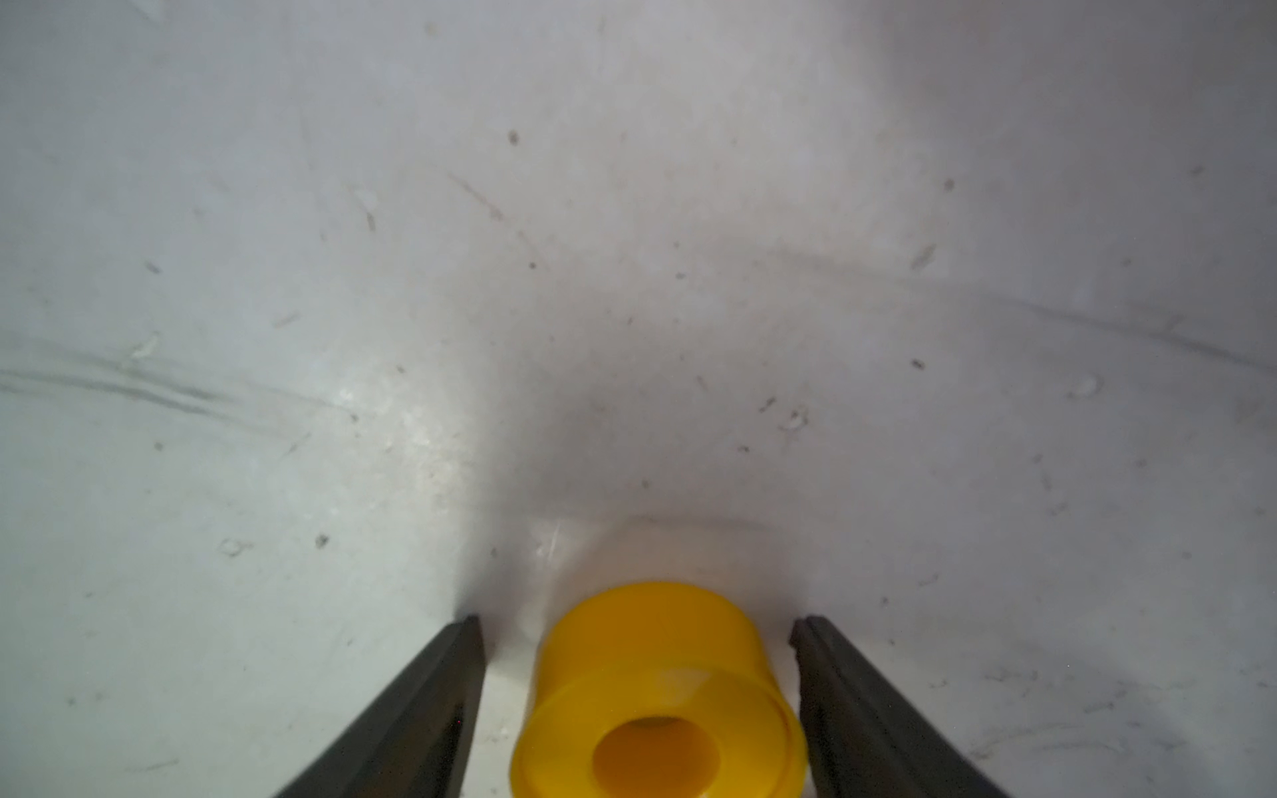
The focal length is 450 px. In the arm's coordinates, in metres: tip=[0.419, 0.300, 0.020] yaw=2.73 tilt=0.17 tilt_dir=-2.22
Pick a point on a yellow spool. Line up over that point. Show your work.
Yellow spool: at (676, 691)
Where the gripper would land: (633, 645)
Error right in the image ≈ 0.007 m
Error up in the image ≈ 0.005 m (measured parallel to the ground, though from here the point appears below the landing spot)
Image right, in the arm's axes = (cos(yaw), sin(yaw)) = (cos(2.73), sin(2.73)) = (-0.916, 0.400)
Image up, in the arm's axes = (-sin(yaw), cos(yaw)) = (-0.400, -0.916)
Move = error right × image right + error up × image up = 0.007 × (-0.916, 0.400) + 0.005 × (-0.400, -0.916) = (-0.008, -0.002) m
Goal = tip + move = (0.419, 0.300) + (-0.008, -0.002) = (0.411, 0.298) m
Length of the move = √((-0.008)² + (-0.002)²) = 0.008 m
Lined up to begin with (within 0.02 m)? 0.008 < 0.02, so yes
